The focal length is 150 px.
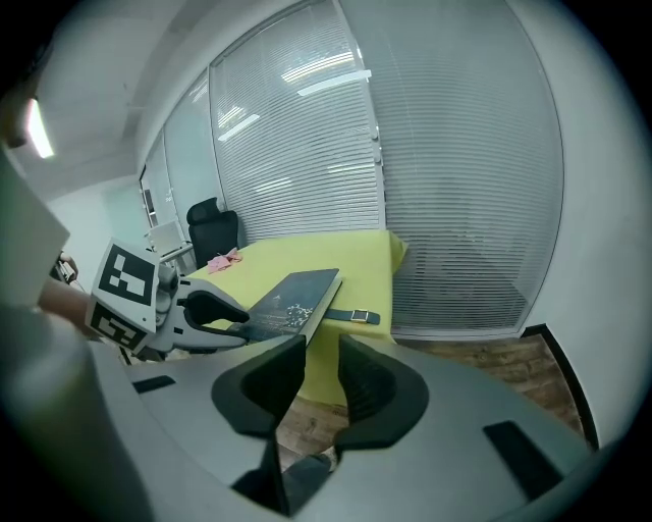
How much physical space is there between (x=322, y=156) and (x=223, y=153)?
76.7 centimetres

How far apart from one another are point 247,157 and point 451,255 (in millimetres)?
1284

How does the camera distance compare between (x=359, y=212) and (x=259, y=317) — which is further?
(x=359, y=212)

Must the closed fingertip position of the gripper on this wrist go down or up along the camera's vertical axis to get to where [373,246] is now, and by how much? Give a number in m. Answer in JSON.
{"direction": "up", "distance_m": 0.095}

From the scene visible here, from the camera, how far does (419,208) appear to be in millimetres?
618

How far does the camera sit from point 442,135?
17.62 inches

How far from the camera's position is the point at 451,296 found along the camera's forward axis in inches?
27.89

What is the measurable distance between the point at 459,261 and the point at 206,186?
1810 millimetres

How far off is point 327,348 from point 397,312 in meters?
0.807

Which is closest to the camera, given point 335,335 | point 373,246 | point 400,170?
point 335,335

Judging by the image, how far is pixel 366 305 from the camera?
0.252m

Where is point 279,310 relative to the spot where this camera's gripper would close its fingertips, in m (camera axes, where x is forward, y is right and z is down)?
(0.138, -0.069, 0.034)

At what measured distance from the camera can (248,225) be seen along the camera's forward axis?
1010 millimetres

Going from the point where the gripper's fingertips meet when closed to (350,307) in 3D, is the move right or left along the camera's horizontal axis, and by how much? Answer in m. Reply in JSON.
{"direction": "right", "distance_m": 0.051}

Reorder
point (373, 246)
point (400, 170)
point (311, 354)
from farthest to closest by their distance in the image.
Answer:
1. point (400, 170)
2. point (373, 246)
3. point (311, 354)

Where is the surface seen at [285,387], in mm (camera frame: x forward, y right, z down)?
(76, -24, 79)

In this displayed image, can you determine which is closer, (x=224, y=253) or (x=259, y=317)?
(x=259, y=317)

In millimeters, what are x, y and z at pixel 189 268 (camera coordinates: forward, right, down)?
(1445, -1565, 118)

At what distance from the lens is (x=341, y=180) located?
2.252ft

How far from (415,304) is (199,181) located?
1.891m

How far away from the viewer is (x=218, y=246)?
101.2cm

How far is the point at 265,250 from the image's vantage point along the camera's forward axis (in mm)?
699

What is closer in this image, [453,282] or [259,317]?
[259,317]

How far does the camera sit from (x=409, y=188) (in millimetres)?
601

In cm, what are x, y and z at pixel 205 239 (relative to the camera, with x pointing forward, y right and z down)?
(101.4, -93.0, -15.1)

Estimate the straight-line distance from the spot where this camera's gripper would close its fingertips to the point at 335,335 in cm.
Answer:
13.8

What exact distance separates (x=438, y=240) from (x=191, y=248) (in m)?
1.812
